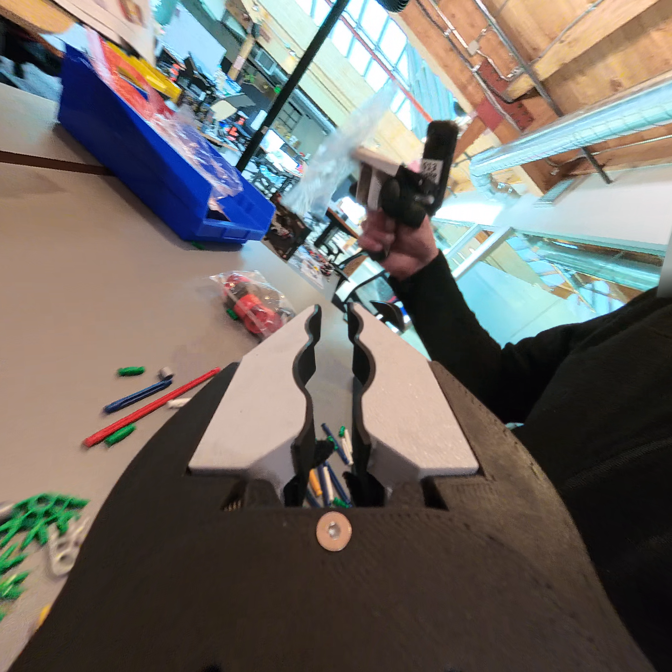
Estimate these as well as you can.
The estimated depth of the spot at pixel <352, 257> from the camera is 314.8 cm.
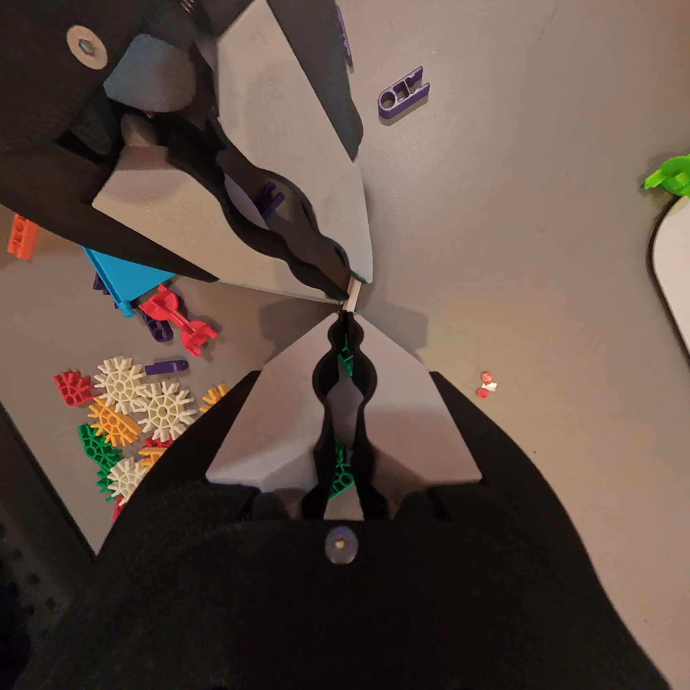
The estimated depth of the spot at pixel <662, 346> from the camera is 13.9 cm.
